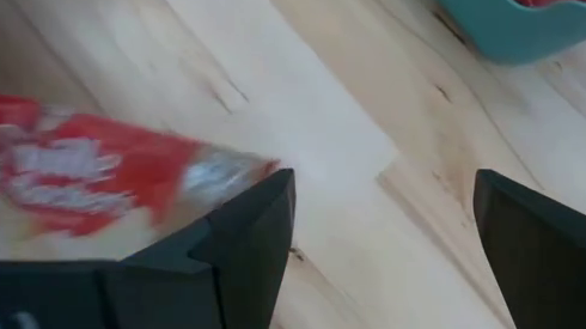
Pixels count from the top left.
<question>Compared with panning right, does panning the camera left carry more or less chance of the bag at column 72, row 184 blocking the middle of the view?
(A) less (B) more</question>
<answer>(B) more</answer>
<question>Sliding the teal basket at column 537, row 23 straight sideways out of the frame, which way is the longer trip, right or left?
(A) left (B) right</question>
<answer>(A) left</answer>
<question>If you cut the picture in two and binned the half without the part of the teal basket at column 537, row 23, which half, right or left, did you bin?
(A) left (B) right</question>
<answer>(A) left</answer>
